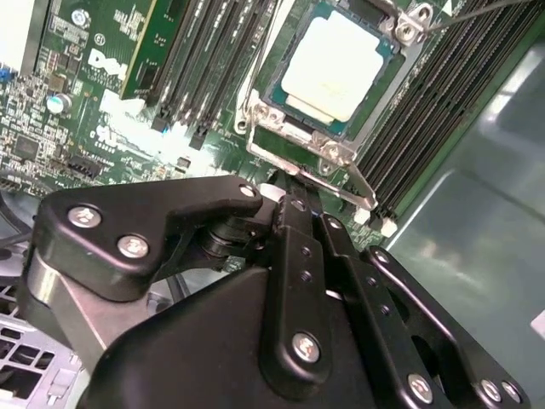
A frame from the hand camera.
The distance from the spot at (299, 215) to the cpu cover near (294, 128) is 0.080 metres.
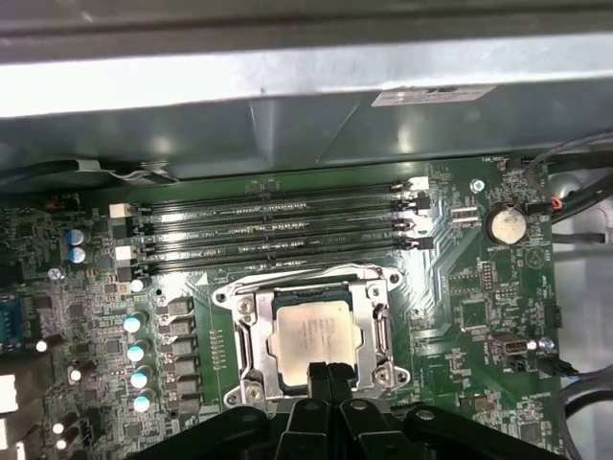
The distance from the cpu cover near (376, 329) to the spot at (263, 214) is 0.086 metres.
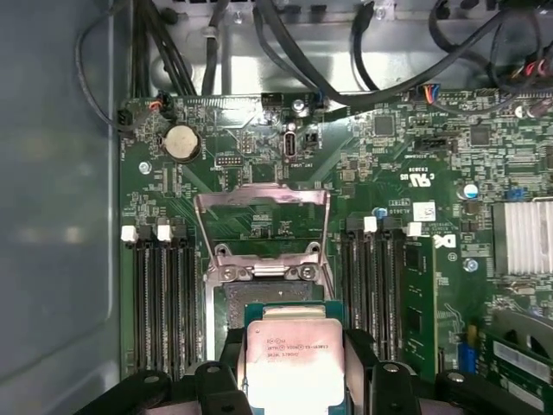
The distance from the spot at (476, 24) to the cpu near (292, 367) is 0.242 metres.
